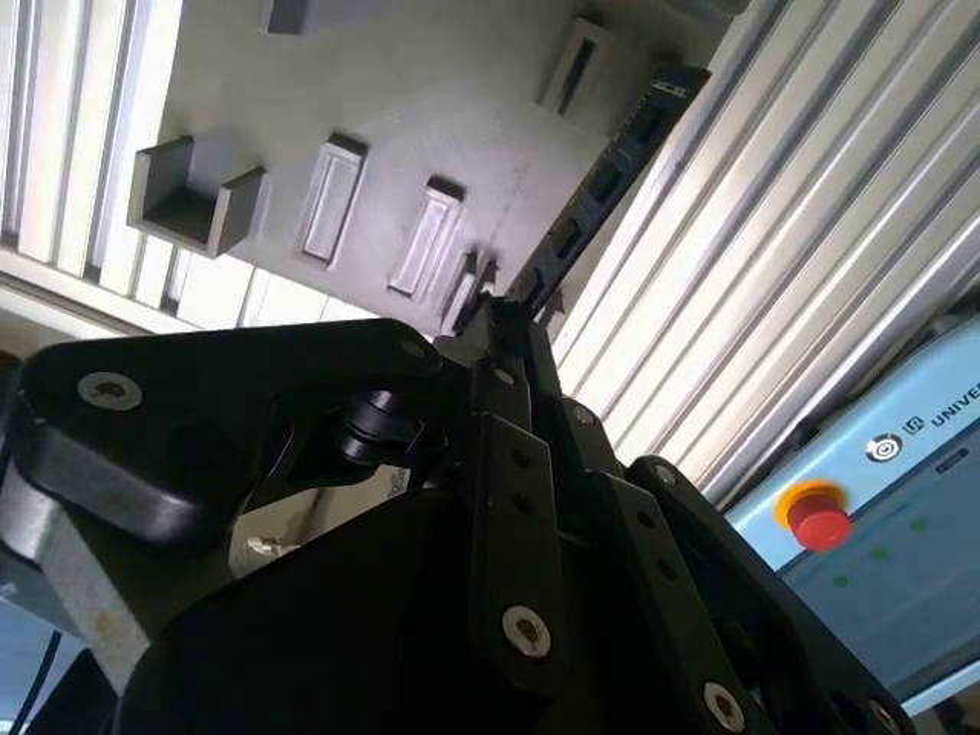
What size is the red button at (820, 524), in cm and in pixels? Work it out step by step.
Real size ≈ 3.0 cm
Endpoints: (804, 496), (834, 547)
Size in the image = √((834 - 804)² + (547 - 496)²) = 59 px
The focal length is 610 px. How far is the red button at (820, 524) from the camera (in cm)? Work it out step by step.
Depth = focal length × real size / size in the image = 610 × 3.0 / 59 = 31.0 cm
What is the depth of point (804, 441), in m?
0.34
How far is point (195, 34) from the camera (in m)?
0.25
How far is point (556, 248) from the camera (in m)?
0.16
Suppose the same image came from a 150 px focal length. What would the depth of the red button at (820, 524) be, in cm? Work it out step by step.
Depth = focal length × real size / size in the image = 150 × 3.0 / 59 = 7.6 cm
